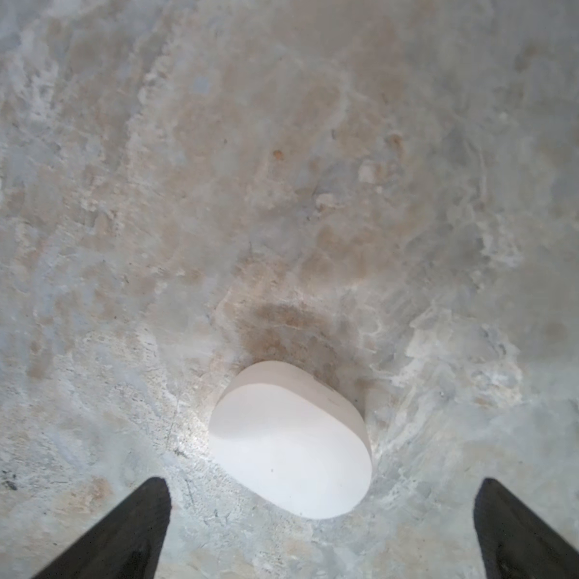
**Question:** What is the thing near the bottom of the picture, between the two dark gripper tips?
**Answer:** It is a smooth white object with a rounded, oval shape.

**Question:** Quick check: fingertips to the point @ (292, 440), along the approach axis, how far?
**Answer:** 1.8 cm.

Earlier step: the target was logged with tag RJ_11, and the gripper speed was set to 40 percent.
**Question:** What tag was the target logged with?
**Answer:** RJ_11

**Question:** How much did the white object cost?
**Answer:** Can't tell from the photo.

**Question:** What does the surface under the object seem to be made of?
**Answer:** It looks like worn concrete or stone.

